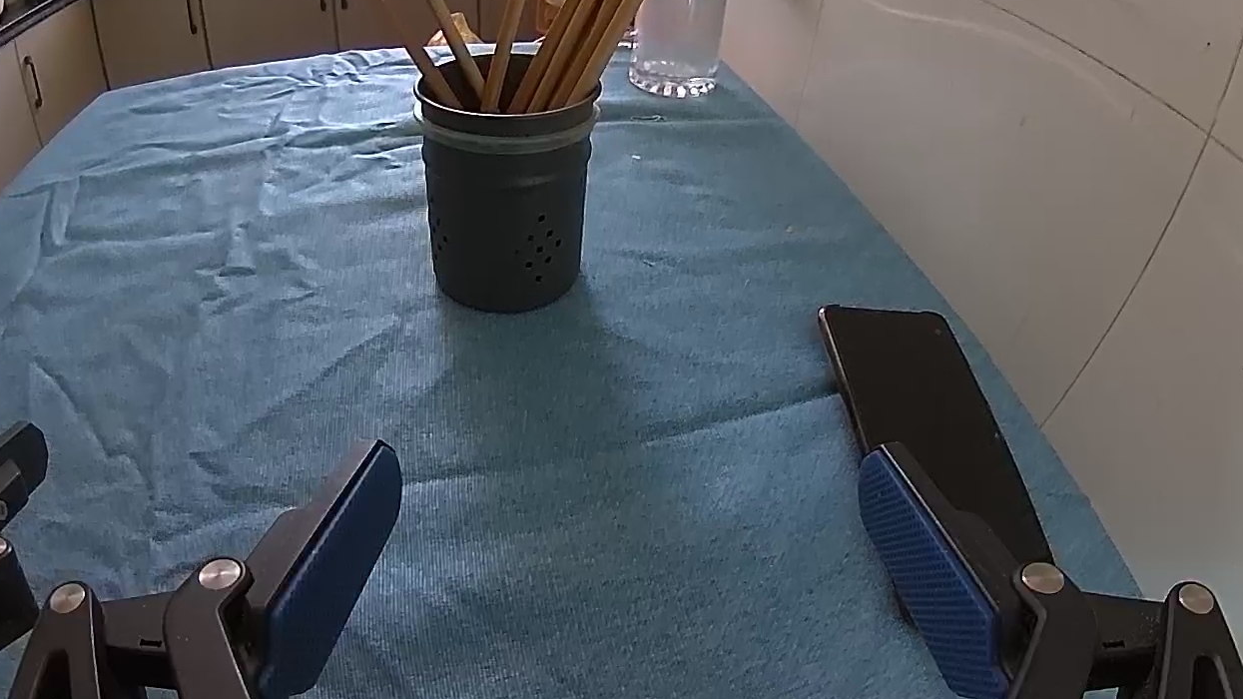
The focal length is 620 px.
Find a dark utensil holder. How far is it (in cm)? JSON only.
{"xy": [503, 178], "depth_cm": 24.0}
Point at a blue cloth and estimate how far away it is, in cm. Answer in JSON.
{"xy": [626, 597], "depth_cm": 18.1}
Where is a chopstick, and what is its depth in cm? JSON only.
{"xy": [437, 88], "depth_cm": 25.3}
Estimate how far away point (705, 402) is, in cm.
25.3
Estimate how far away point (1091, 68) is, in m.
0.300
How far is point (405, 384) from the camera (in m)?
0.243
